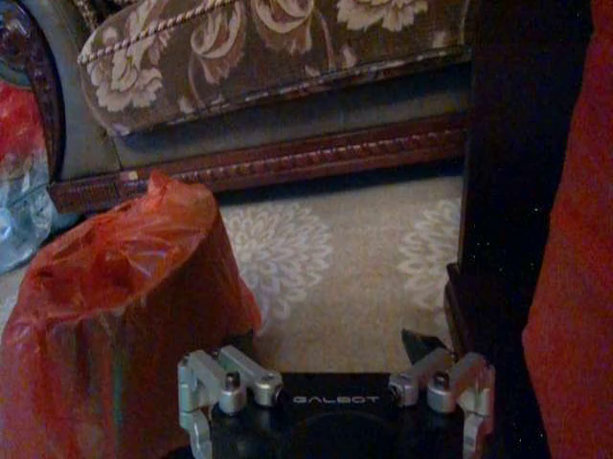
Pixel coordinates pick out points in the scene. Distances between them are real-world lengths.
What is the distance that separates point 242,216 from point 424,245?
538 millimetres

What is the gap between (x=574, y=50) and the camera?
1.241 feet

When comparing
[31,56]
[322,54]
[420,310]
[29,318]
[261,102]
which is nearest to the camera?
[29,318]

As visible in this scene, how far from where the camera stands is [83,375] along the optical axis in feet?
0.992

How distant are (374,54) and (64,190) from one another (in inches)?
38.74

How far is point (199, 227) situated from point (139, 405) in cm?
15.7

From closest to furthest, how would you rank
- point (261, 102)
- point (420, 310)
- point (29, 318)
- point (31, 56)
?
point (29, 318)
point (420, 310)
point (261, 102)
point (31, 56)

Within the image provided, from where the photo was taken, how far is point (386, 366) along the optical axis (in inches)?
20.29

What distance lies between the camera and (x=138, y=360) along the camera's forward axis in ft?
1.025

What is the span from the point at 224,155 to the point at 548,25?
733 mm

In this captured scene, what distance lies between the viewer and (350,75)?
2.194 ft

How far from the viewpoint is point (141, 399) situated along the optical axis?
0.321m

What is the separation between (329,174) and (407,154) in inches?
8.16

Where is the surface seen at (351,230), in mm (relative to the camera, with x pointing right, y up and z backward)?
(109, 8, -803)

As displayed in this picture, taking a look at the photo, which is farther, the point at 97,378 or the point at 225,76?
the point at 225,76

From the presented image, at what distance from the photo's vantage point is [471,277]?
0.501 m

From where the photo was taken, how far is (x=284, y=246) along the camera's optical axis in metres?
0.818

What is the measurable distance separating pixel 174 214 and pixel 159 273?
78mm

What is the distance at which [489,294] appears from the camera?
470 millimetres

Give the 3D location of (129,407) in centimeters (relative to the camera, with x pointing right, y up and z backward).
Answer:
(-18.4, -13.3, -31.6)

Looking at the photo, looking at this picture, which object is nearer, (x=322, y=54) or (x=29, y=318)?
(x=29, y=318)

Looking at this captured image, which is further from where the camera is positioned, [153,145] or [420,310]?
[153,145]

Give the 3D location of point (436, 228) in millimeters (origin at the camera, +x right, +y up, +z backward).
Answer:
(302, 13, -741)
